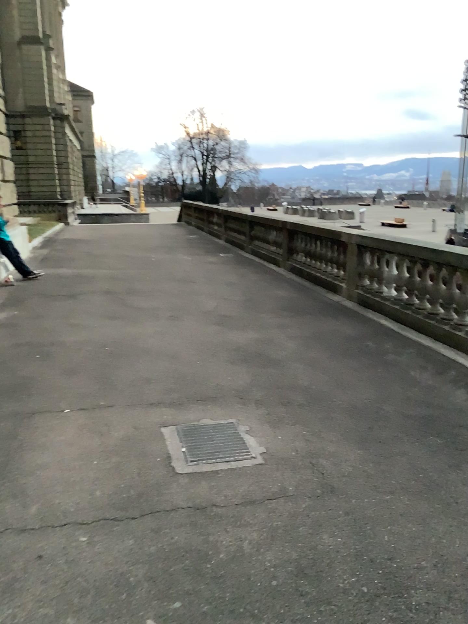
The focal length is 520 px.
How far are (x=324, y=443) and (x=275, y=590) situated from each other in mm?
1385

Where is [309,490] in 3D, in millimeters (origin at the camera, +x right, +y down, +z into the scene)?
(441, 1064, 2986)

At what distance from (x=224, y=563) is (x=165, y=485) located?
71 cm

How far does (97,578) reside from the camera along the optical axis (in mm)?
2291

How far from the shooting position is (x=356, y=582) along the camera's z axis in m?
2.31

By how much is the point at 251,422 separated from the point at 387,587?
1.69m

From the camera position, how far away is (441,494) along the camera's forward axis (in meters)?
2.98

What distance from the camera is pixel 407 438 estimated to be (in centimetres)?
364

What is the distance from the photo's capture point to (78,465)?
3172 millimetres

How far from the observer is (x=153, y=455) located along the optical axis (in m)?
3.31

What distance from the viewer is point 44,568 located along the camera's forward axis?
2.33 meters

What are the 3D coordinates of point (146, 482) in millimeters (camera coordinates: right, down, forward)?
(-504, 1031, 3014)

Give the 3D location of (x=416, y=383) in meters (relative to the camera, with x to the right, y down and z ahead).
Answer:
(1.66, 0.70, 4.68)

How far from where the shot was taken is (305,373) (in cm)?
482

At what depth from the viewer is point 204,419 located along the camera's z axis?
12.6 ft

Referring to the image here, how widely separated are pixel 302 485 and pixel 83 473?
1.30m
